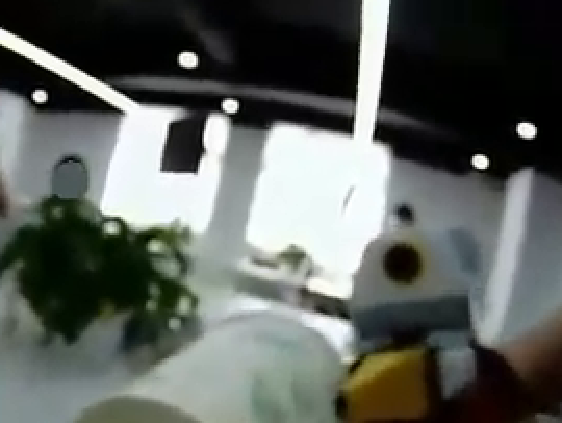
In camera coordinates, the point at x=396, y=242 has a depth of 0.268 meters.
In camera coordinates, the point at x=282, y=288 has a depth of 3.333 meters.
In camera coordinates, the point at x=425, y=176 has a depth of 5.518 meters.
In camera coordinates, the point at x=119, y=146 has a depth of 5.880 meters.
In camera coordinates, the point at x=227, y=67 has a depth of 4.887 meters.
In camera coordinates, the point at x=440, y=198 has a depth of 5.449 meters.
